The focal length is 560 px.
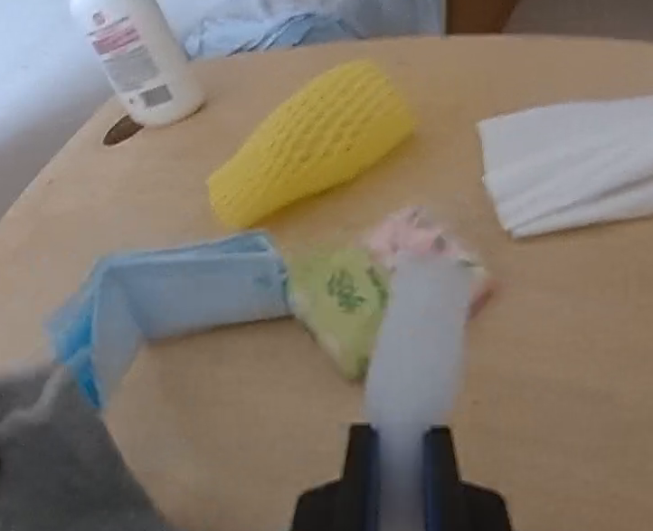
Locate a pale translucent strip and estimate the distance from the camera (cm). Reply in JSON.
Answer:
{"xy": [421, 336], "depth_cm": 13.6}

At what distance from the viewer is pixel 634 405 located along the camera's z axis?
164mm

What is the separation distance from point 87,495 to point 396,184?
205 mm

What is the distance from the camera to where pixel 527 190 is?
235mm

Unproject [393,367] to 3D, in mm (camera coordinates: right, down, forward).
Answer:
(16, 25, 132)

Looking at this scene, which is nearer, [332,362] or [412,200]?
[332,362]

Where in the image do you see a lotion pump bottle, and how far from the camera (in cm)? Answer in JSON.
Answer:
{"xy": [131, 47], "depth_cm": 38.1}

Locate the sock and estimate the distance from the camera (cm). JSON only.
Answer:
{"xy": [63, 463], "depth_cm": 17.2}

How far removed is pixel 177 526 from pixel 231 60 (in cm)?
41.0

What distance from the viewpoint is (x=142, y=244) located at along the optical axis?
0.33 metres

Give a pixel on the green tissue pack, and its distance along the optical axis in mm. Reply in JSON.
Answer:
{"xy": [348, 300], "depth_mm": 217}

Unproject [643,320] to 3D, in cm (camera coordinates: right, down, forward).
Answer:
(11.8, 2.0, 18.3)

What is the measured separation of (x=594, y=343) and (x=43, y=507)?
21.1cm

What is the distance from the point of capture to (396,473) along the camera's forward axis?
11.6cm

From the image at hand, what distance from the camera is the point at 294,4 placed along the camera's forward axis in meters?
1.20

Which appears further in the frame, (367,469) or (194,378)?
(194,378)

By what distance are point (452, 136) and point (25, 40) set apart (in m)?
1.10

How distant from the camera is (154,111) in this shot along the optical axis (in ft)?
1.40

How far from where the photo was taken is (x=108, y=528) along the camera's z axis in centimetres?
17.6

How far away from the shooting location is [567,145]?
0.24 meters

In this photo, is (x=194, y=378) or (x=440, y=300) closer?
(x=440, y=300)

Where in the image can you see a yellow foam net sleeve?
(317, 142)
